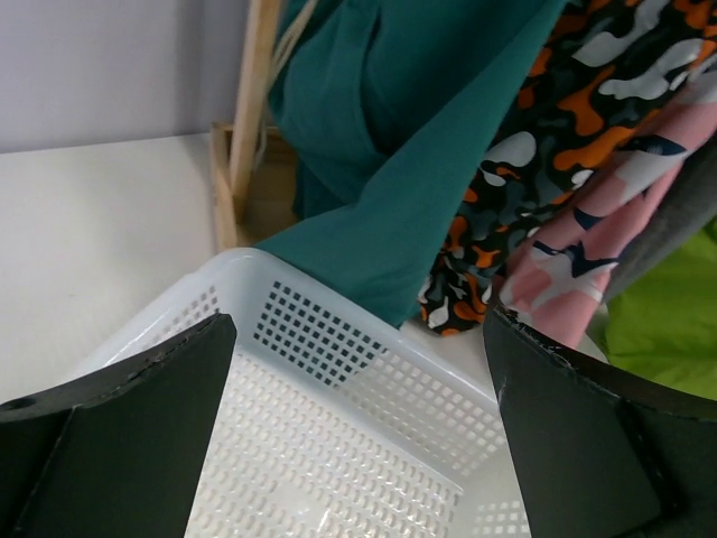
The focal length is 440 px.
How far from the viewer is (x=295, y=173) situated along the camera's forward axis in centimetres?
59.2

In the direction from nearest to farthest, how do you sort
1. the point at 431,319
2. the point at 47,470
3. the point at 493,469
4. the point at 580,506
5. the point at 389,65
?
the point at 47,470 → the point at 580,506 → the point at 389,65 → the point at 493,469 → the point at 431,319

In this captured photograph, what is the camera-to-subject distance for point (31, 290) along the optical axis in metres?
0.400

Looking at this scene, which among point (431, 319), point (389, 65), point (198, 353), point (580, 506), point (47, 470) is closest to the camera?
point (47, 470)

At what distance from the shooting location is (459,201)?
0.301 m

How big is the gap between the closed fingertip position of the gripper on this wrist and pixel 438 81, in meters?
0.188

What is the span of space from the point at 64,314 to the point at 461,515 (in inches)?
15.90

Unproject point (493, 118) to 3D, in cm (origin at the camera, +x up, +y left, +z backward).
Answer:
(9.0, -7.7, -25.5)

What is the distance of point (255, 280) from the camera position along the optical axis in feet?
1.270

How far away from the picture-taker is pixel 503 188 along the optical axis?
378 millimetres

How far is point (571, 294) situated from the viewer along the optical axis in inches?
16.12

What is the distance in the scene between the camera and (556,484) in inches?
3.78

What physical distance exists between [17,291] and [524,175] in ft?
1.513

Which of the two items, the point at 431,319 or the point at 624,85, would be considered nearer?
the point at 624,85

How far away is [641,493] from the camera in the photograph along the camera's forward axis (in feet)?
0.220

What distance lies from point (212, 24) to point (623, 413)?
60.0cm

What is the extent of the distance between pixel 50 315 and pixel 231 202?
8.02 inches

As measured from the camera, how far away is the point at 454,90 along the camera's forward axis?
26.9 cm

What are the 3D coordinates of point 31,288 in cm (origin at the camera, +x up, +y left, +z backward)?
(-1.5, 30.7, -40.2)

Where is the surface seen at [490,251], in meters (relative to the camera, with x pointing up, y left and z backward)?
(0.021, -0.127, -0.434)

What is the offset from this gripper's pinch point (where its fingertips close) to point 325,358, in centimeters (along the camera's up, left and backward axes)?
(-6.1, 3.2, -25.6)

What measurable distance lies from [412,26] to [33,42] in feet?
1.350

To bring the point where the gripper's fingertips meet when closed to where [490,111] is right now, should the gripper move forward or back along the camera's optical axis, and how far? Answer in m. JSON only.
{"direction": "forward", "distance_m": 0.102}

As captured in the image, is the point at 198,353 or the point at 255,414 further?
the point at 255,414

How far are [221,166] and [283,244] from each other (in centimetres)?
21.3

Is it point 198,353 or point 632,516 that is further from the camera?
point 198,353

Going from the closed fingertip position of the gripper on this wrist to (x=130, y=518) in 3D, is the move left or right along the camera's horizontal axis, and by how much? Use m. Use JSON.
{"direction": "left", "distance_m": 0.043}
